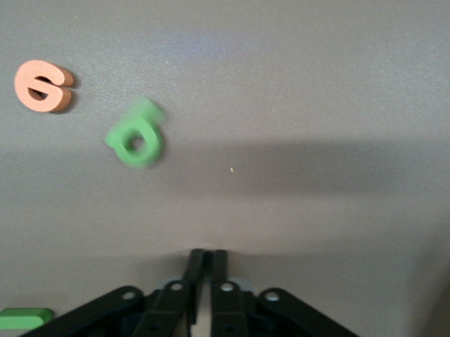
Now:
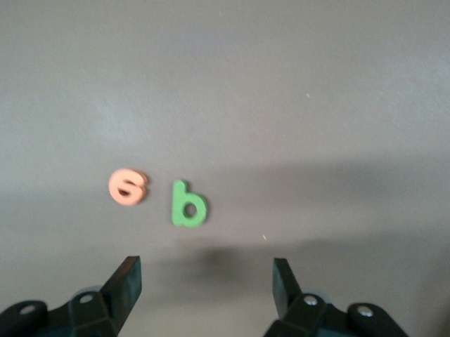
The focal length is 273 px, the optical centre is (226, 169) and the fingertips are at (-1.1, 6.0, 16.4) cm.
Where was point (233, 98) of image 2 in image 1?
out of view
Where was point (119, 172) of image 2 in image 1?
[32, 64]
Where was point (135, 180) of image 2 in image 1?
[54, 77]
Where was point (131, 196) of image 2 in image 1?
[47, 100]
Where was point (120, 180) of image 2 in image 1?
[32, 74]
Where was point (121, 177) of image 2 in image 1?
[35, 72]
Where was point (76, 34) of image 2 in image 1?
out of view
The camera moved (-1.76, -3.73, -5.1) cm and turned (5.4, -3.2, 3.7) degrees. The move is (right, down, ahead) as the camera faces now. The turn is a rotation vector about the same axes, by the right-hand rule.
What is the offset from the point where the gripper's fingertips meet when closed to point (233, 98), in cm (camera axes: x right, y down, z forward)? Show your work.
In image 1: out of view, so can't triangulate
Depth ≈ 19.3 cm
Right of the camera = (x - centre x) * depth / focal length = (233 - 226) * 19.3 / 273 = 0.5 cm
Down from the camera = (y - centre y) * depth / focal length = (98 - 169) * 19.3 / 273 = -5.0 cm
Offset = (right, down, depth) - fingertips = (0.5, -5.0, 19.3) - (-1.1, 6.0, 16.4) = (1.6, -11.0, 2.9) cm
Between the fingers? no
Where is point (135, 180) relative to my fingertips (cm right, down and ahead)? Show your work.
In image 1: (54, 77)
Lens distortion: small
Without the rotation = (54, 77) rotated by (-5.4, 3.2, -3.7) degrees = (74, 117)
Parallax in y = 117 - 180 = -63 px
Pixels from centre = 117 - 169 = -52 px
Depth = (focal length * move down - pixels from centre * move ahead) / parallax = (273 * (-3.73) - (-52) * (-5.1)) / (-63) = (-1018.29 - 265.2) / (-63) = -1283.49 / (-63) = 20.4 cm
Right of the camera = (x - centre x) * depth / focal length = (135 - 226) * 20.4 / 273 = -6.8 cm
Down from the camera = (y - centre y) * depth / focal length = (180 - 169) * 20.4 / 273 = 0.8 cm
Offset = (right, down, depth) - fingertips = (-6.8, 0.8, 20.4) - (-1.1, 6.0, 16.4) = (-5.7, -5.2, 4.0) cm
Between the fingers? no
